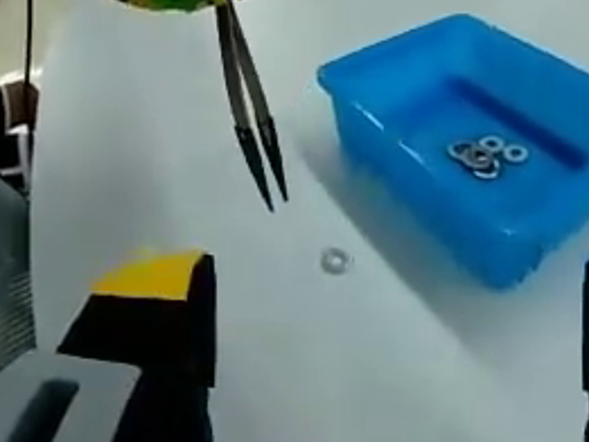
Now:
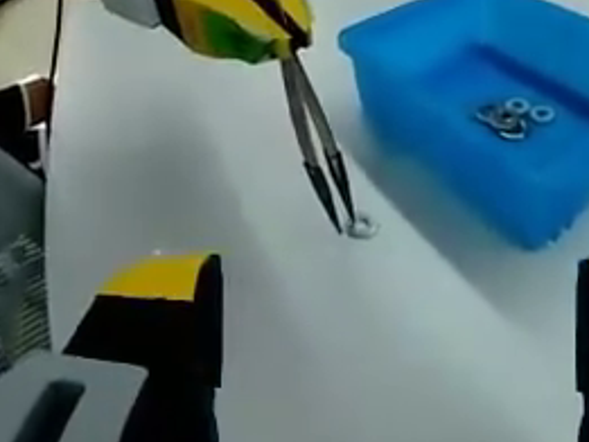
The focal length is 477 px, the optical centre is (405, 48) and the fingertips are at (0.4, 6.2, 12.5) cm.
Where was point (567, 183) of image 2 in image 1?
[536, 225]
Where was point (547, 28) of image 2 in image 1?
[524, 68]
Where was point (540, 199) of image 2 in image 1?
[509, 240]
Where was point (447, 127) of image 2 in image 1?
[422, 164]
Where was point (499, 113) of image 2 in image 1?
[473, 151]
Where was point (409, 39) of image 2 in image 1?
[388, 75]
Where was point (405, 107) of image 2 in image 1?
[381, 143]
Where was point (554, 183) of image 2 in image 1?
[523, 225]
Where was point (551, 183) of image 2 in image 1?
[521, 225]
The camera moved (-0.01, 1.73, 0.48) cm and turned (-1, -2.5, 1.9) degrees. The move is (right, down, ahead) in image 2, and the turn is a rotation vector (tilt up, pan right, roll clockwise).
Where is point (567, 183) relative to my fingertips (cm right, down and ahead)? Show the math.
Same point in image 1: (536, 225)
Lens distortion: too large to triangulate
Estimated depth ~ 16.8 cm
Right of the camera ~ 6.1 cm
Down from the camera ~ 5.1 cm
Offset = (right, down, depth) - fingertips = (6.1, 5.1, 16.8) - (0.4, 6.2, 12.5) = (5.7, -1.1, 4.3) cm
Between the fingers? no
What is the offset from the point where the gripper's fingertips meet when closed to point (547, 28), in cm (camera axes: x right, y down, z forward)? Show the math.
Same point in image 1: (524, 68)
Lens distortion: too large to triangulate
Estimated depth ~ 29.1 cm
Right of the camera ~ 8.9 cm
Down from the camera ~ -1.3 cm
Offset = (right, down, depth) - fingertips = (8.9, -1.3, 29.1) - (0.4, 6.2, 12.5) = (8.5, -7.5, 16.6) cm
Between the fingers? no
